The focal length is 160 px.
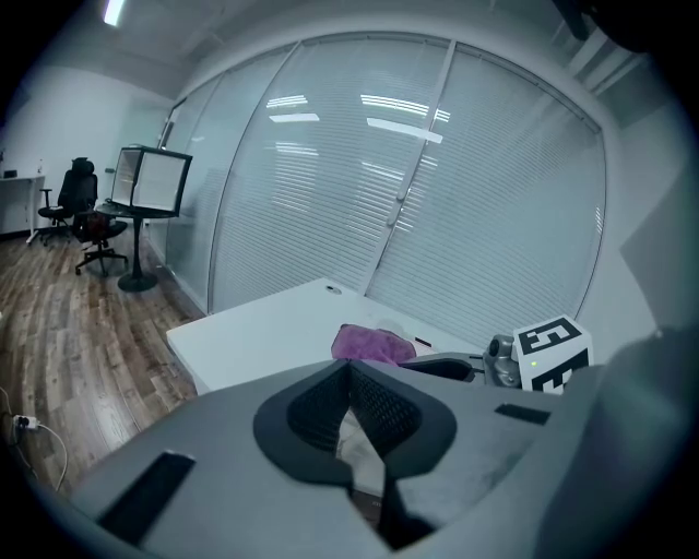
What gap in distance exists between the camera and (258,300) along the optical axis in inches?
14.99

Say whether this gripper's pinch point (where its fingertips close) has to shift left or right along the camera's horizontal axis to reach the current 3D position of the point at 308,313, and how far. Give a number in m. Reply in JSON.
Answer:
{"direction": "left", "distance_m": 0.112}

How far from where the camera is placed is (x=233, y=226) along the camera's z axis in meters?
0.911

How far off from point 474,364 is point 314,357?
246mm

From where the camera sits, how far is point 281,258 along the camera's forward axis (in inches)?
32.49

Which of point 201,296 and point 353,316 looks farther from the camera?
point 201,296

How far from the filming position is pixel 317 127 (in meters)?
0.659

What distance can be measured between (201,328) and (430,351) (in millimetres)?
439

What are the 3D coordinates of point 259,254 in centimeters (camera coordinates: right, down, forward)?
(-50.7, -13.1, 87.0)

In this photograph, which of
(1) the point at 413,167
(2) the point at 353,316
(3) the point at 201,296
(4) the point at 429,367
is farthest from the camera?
(3) the point at 201,296

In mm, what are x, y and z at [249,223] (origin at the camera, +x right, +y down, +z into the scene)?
(-582, -322, 863)

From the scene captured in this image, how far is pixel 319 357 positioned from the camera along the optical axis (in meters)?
0.284

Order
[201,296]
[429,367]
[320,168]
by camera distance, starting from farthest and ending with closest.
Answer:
[201,296] > [320,168] > [429,367]

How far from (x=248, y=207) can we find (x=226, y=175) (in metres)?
0.366

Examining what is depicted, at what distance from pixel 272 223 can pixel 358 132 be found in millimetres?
618

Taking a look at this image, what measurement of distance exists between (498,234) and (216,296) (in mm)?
1755

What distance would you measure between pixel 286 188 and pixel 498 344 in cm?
94.4

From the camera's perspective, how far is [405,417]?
0.208 ft

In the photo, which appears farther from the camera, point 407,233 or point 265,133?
point 265,133

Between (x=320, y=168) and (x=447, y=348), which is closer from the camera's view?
(x=447, y=348)

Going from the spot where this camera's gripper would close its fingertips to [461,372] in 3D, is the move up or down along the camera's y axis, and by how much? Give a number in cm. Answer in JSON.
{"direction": "down", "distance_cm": 5.5}

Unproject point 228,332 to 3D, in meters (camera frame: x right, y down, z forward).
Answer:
(-0.213, 0.097, 0.250)

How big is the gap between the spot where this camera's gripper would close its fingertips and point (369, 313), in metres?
0.459

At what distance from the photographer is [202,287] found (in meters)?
1.123

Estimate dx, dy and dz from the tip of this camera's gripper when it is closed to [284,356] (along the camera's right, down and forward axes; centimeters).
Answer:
(-11.7, 8.0, 14.5)

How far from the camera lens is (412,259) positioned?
2.144 feet

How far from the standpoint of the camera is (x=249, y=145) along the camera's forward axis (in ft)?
2.589
